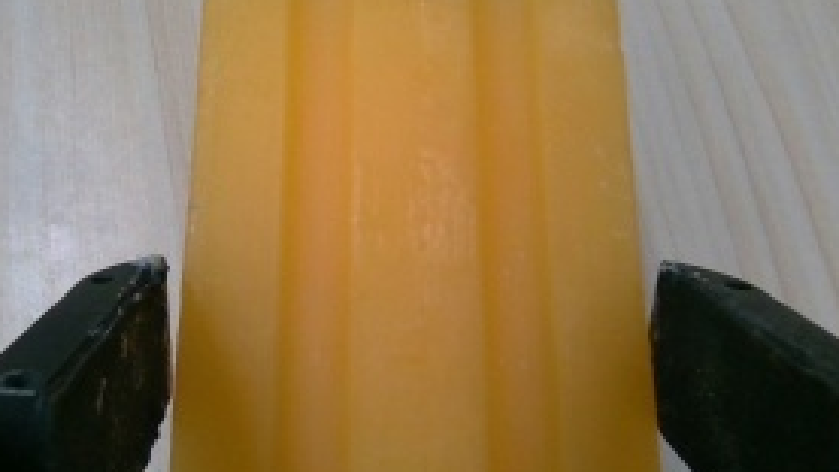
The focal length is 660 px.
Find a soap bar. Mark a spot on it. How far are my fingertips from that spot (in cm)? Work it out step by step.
Where the fingertips would meet: pixel (393, 286), depth ≈ 11.2 cm
Soap bar: pixel (416, 452), depth ≈ 8.3 cm
Forward = object depth - fingertip depth = 8.3 - 11.2 = -2.9 cm
Right of the fingertips ≈ 0.1 cm
Down from the fingertips ≈ 1.9 cm
Distance = sqrt(forward^2 + right^2 + down^2) = sqrt((-2.9)^2 + 0.1^2 + 1.9^2) = 3.5 cm
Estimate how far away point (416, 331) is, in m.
0.094
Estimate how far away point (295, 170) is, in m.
0.109
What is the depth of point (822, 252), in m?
0.190
